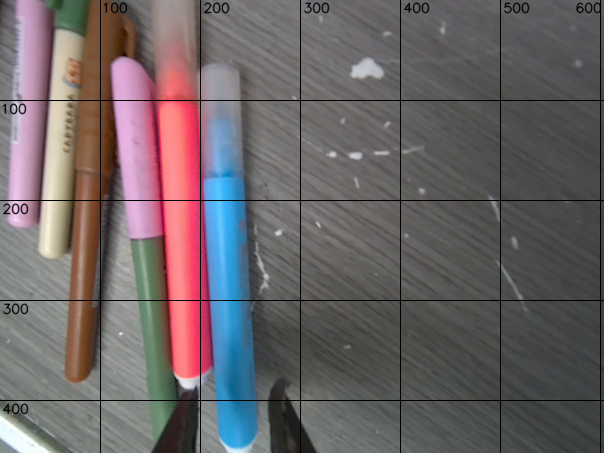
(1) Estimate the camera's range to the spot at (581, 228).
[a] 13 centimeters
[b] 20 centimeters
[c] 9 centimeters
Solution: a
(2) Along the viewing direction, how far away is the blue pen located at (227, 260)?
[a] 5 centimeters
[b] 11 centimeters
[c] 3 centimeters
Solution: b
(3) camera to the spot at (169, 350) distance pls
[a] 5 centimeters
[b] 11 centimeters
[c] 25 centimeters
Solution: b
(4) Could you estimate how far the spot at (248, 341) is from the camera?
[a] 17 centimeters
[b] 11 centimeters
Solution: b
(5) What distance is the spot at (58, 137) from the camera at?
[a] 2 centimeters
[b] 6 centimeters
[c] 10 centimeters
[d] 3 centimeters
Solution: c
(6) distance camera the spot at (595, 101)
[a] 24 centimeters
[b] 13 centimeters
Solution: b
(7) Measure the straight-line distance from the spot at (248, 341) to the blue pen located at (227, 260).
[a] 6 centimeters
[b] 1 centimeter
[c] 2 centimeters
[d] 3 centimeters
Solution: d
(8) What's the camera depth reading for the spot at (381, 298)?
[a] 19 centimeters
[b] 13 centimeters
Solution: b
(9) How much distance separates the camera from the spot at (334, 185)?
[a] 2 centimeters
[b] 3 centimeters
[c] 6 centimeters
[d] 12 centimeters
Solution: d
